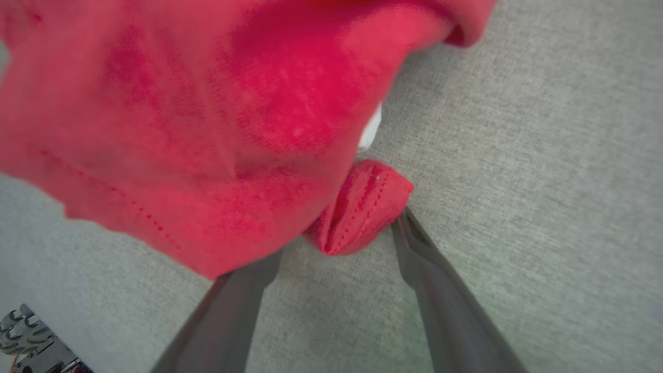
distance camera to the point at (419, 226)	8.8 cm.
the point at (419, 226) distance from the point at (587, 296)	6.0 cm.
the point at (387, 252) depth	9.6 cm.
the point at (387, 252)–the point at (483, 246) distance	3.4 cm.
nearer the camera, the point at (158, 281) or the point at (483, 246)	The point at (483, 246).
